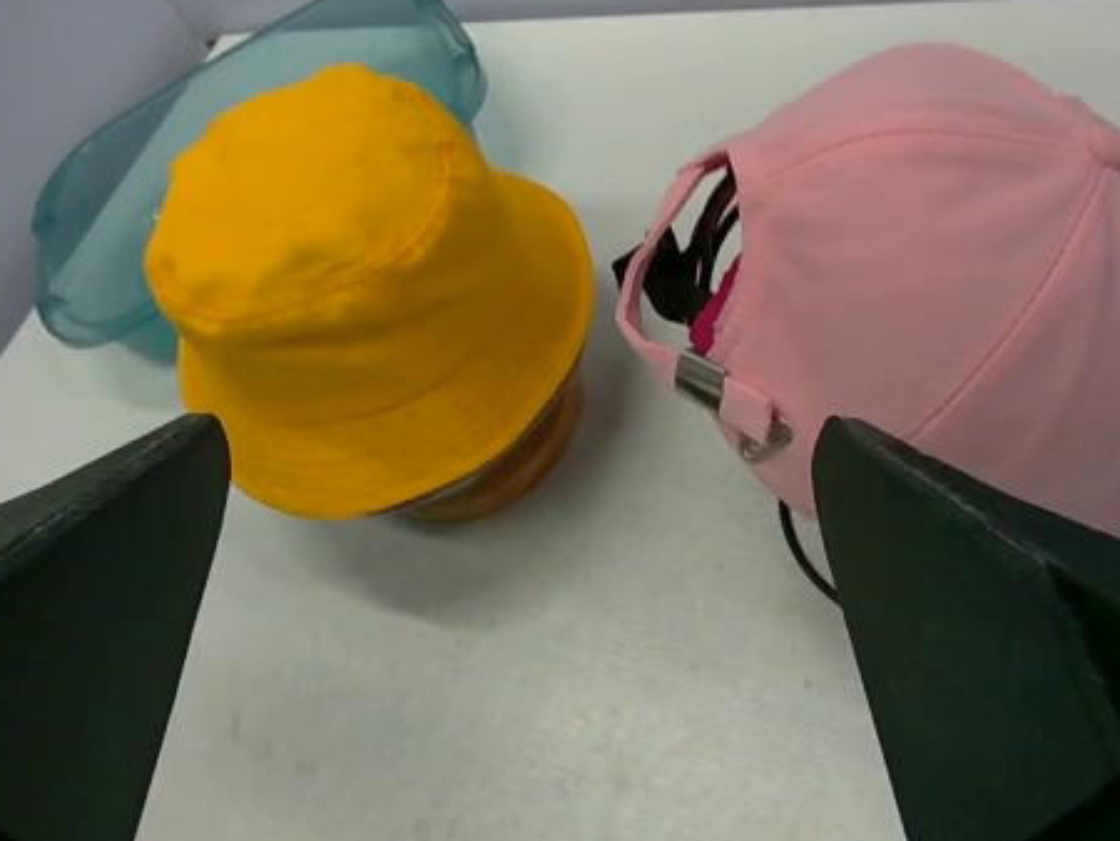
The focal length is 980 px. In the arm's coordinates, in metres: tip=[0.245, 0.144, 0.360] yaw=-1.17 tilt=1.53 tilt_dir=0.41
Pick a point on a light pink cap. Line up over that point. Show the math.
Light pink cap: at (969, 274)
Where the gripper would land: (831, 825)
Gap right in the picture ≈ 0.091 m
Gap up in the picture ≈ 0.103 m
Picture right, in the arm's axes = (cos(yaw), sin(yaw)) = (cos(-1.17), sin(-1.17)) = (0.390, -0.921)
Picture up, in the arm's axes = (-sin(yaw), cos(yaw)) = (0.921, 0.390)
Move = gap right × picture right + gap up × picture up = 0.091 × (0.390, -0.921) + 0.103 × (0.921, 0.390) = (0.130, -0.044) m
Target = tip + move = (0.245, 0.144) + (0.130, -0.044) = (0.375, 0.100) m
Length of the move = √(0.130² + (-0.044)²) = 0.137 m
Lined up to begin with (within 0.02 m)? 0.137 ≥ 0.02, so no
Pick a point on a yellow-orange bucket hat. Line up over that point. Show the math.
Yellow-orange bucket hat: at (372, 294)
Where the gripper would land: (831, 825)
Gap right in the picture ≈ -0.132 m
Gap up in the picture ≈ 0.185 m
Picture right, in the arm's axes = (cos(yaw), sin(yaw)) = (cos(-1.17), sin(-1.17)) = (0.390, -0.921)
Picture up, in the arm's axes = (-sin(yaw), cos(yaw)) = (0.921, 0.390)
Move = gap right × picture right + gap up × picture up = -0.132 × (0.390, -0.921) + 0.185 × (0.921, 0.390) = (0.119, 0.194) m
Target = tip + move = (0.245, 0.144) + (0.119, 0.194) = (0.364, 0.338) m
Length of the move = √(0.119² + 0.194²) = 0.228 m
Lined up to begin with (within 0.02 m)? 0.228 ≥ 0.02, so no
